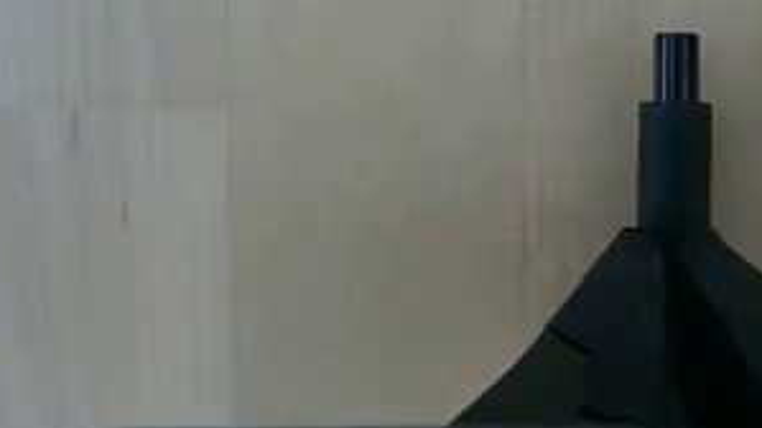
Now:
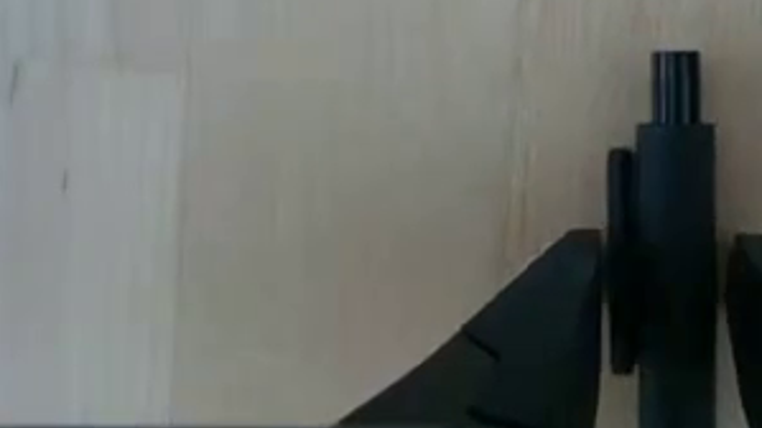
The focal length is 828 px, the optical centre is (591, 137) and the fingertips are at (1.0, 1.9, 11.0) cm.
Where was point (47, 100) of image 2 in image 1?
[103, 142]
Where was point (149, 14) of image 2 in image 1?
[190, 57]
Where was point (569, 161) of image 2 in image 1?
[578, 148]
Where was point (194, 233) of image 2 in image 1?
[243, 252]
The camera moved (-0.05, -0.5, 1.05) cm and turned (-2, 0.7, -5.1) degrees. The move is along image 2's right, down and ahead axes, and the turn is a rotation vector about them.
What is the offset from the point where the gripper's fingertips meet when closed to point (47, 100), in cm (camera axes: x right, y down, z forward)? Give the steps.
Same point in image 1: (103, 142)
Lens distortion: small
With the camera's turn undone = (103, 142) rotated by (2, -0.7, 5.1) degrees = (91, 69)
Disparity in x = 91 − 47 = 44 px
Pixels from centre = 91 − 591 = -500 px
Depth = (focal length × move right − pixels from centre × move ahead) ÷ disparity = (828 × (-0.05) − (-500) × 1.05) ÷ 44 = (-41.4 − (-525)) ÷ 44 = 483.6 ÷ 44 = 11.0 cm
Right of the camera = (x − centre x) × depth ÷ focal length = (47 − 591) × 11.0 ÷ 828 = -7.2 cm
Down from the camera = (y − centre y) × depth ÷ focal length = (100 − 137) × 11.0 ÷ 828 = -0.5 cm
Offset = (right, down, depth) − fingertips = (-7.2, -0.5, 11.0) − (1.0, 1.9, 11.0) = (-8.2, -2.4, 0.0) cm
Between the fingers? no
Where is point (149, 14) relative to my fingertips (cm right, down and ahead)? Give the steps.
Same point in image 1: (190, 57)
Lens distortion: small
With the camera's turn undone = (190, 57) rotated by (2, -0.7, 5.1) degrees = (186, -9)
Disparity in x = 186 − 149 = 37 px
Pixels from centre = 186 − 591 = -405 px
Depth = (focal length × move right − pixels from centre × move ahead) ÷ disparity = (828 × (-0.05) − (-405) × 1.05) ÷ 37 = (-41.4 − (-425.25)) ÷ 37 = 383.85 ÷ 37 = 10.4 cm
Right of the camera = (x − centre x) × depth ÷ focal length = (149 − 591) × 10.4 ÷ 828 = -5.6 cm
Down from the camera = (y − centre y) × depth ÷ focal length = (14 − 137) × 10.4 ÷ 828 = -1.5 cm
Offset = (right, down, depth) − fingertips = (-5.6, -1.5, 10.4) − (1.0, 1.9, 11.0) = (-6.6, -3.4, -0.6) cm
Between the fingers? no
